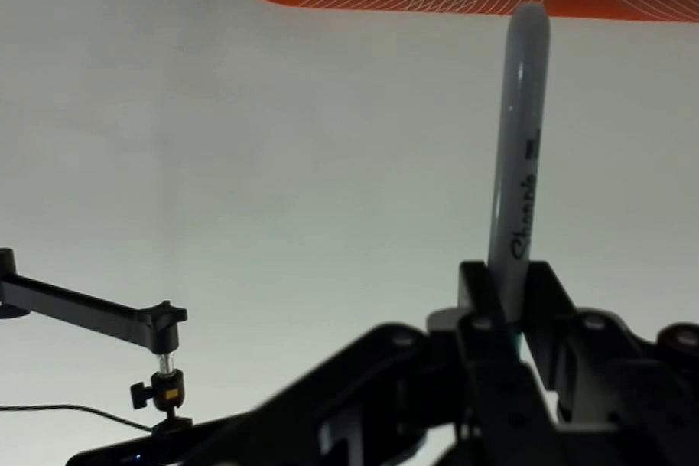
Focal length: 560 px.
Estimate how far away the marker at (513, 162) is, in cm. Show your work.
True span ~ 1.1 cm
Edges: (496, 161), (537, 164)
Apparent span = sqrt((537 - 496)**2 + (164 - 161)**2) = 41 px
Distance from the camera = focal length * true span / apparent span = 560 * 1.1 / 41 = 15.0 cm
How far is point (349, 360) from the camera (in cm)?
11.2
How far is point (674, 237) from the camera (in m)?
1.057
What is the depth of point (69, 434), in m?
1.187
